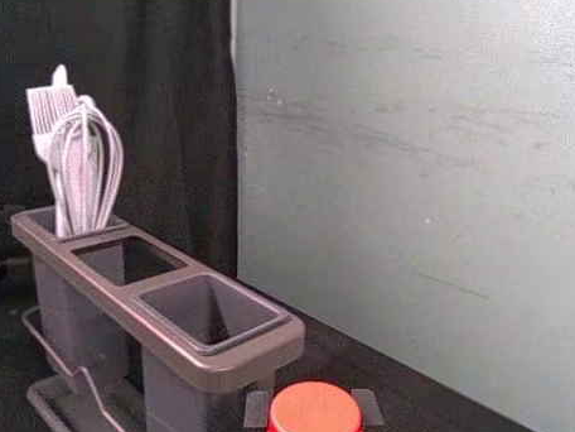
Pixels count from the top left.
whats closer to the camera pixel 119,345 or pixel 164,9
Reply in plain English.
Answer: Pixel 119,345 is closer.
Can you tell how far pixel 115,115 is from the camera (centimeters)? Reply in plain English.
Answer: About 92.0 cm.
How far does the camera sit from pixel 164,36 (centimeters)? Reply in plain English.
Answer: Roughly 90.6 cm from the viewpoint.
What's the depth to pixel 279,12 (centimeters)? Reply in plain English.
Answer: 86.8 cm.
